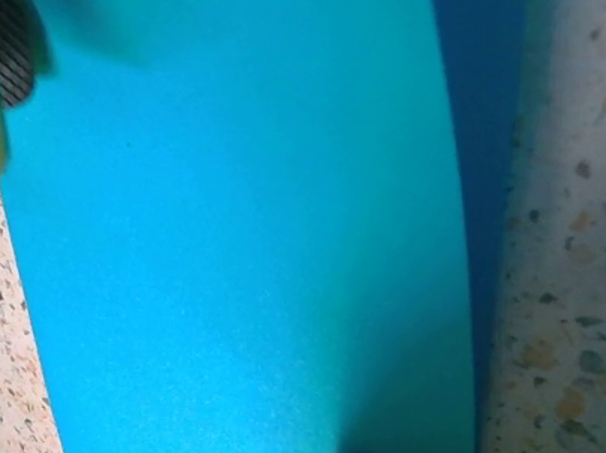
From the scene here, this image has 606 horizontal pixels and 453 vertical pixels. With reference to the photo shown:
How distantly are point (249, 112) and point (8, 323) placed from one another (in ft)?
0.32

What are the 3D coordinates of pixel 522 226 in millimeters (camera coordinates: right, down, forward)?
(24, 0, 61)

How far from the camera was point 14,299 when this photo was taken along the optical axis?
0.13 metres

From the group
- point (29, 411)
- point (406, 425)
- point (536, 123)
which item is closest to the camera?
point (536, 123)

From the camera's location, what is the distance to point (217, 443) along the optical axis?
0.11 meters

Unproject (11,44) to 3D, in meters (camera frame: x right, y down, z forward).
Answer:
(-0.041, -0.026, 0.088)

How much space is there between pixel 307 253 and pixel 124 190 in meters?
0.04

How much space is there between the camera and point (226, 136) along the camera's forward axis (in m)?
0.08

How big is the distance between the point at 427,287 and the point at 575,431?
0.080 ft

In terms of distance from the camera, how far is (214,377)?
10.0 cm

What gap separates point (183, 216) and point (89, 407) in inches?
2.58

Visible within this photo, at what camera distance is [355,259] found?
0.245 ft

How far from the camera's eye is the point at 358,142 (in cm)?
6.9

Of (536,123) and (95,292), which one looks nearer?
(536,123)

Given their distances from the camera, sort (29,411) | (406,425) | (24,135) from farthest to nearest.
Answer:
(29,411) > (24,135) > (406,425)

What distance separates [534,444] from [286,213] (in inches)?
1.71

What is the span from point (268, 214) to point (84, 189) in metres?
0.04

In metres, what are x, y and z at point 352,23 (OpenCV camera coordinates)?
(0.005, -0.022, 0.065)

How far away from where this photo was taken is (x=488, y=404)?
71mm

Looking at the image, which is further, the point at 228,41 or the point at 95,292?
the point at 95,292

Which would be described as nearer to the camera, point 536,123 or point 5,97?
point 536,123

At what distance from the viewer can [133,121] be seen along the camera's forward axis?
0.297ft

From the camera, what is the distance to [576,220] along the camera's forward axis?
0.189 feet
